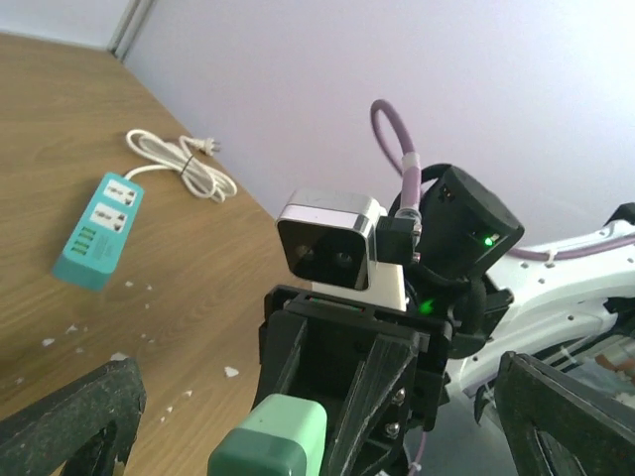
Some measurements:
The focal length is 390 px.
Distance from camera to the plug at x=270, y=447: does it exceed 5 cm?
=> Yes.
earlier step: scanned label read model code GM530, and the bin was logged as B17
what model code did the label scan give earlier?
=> GM530
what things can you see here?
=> power strip with a white cord, wooden table, robot arm, camera, gripper parts, pale wall
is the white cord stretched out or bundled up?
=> it's coiled up and tied in a bundle.
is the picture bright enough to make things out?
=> yes, it's fairly bright and clear
